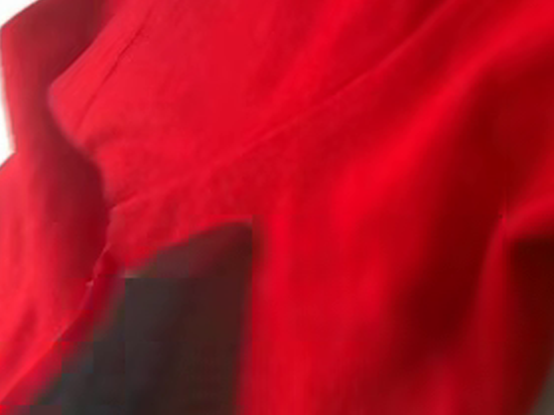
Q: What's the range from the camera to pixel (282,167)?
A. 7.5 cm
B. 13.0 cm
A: B
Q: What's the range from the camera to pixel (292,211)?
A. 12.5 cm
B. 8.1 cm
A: A
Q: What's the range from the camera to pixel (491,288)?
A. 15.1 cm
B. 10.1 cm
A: B
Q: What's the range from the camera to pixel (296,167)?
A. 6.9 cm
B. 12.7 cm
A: B
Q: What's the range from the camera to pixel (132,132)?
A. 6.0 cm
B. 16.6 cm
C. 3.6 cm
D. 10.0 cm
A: B
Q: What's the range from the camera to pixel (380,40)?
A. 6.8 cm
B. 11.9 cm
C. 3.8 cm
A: B
